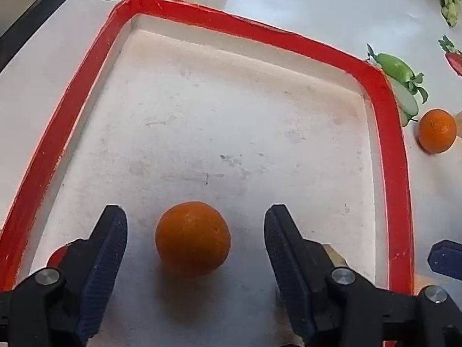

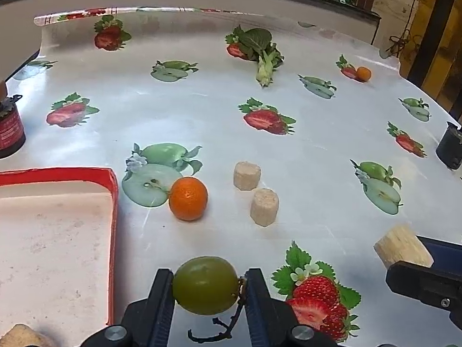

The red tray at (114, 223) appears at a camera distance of 8 inches.
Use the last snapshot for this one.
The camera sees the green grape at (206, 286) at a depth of 4 inches.
